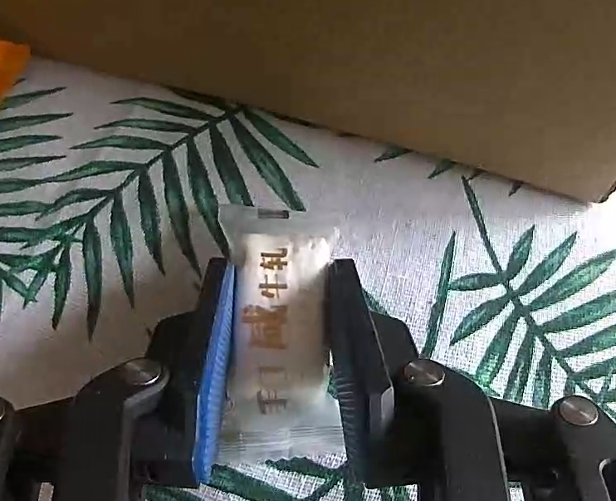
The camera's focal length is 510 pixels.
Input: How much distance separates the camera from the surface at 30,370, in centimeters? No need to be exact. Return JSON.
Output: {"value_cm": 11}
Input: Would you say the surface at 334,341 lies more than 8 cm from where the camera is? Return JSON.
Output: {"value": true}
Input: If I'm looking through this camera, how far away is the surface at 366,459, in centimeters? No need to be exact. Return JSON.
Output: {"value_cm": 8}
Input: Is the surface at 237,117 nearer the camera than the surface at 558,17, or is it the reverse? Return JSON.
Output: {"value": "surface at 558,17"}
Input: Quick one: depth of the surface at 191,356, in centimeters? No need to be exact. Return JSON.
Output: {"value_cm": 9}
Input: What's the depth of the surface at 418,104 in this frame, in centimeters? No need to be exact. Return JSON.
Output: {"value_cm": 14}
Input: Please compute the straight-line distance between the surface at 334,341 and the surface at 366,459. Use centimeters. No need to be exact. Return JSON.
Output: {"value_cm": 3}
